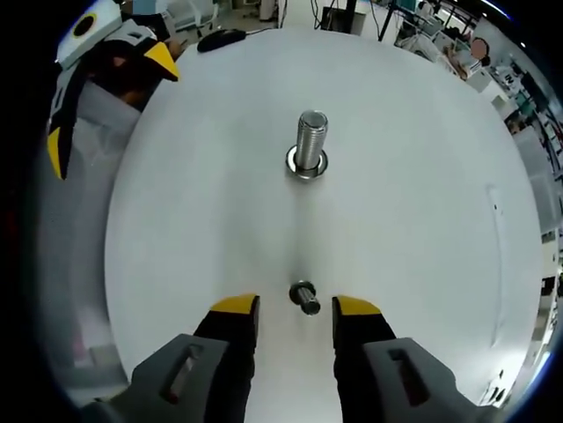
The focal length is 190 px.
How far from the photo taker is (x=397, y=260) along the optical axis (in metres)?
0.146

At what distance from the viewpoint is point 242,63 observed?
0.734 ft

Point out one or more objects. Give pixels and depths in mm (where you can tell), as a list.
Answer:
- large upright bolt (310, 140): 116 mm
- small upright bolt (304, 296)
- white table (422, 220): 156 mm

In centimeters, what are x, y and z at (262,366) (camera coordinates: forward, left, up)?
(12.1, 2.2, -12.9)

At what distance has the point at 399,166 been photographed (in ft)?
0.565

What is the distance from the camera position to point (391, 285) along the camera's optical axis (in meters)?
0.140

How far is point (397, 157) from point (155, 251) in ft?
0.889

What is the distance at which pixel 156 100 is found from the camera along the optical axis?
0.684ft

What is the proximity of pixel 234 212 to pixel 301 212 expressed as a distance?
5.7cm

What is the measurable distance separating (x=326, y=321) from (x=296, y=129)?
0.606ft

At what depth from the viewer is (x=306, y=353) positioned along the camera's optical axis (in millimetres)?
125

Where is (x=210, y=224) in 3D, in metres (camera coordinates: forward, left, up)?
(0.154, 0.068, -0.008)

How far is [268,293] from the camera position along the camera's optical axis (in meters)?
0.140

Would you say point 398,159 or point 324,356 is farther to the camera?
point 398,159

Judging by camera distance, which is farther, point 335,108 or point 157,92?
point 157,92

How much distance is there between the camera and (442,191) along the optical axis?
16.6 centimetres

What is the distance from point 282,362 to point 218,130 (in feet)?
0.778

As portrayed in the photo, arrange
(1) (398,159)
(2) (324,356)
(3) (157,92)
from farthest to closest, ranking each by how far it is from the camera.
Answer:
(3) (157,92) > (1) (398,159) > (2) (324,356)
